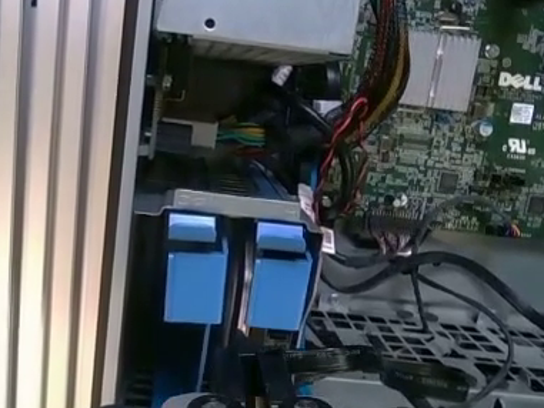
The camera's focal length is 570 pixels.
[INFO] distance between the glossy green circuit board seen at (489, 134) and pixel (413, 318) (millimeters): 124
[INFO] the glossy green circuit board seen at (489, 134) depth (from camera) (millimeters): 350
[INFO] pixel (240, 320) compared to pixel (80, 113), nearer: pixel (240, 320)
